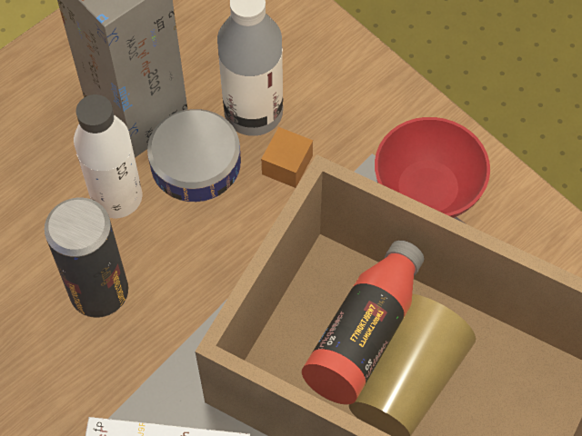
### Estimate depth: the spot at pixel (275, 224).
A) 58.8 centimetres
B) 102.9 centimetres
B)

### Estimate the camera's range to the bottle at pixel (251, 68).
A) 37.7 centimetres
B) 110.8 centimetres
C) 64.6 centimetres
B)

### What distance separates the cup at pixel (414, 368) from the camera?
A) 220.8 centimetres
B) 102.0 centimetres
B)

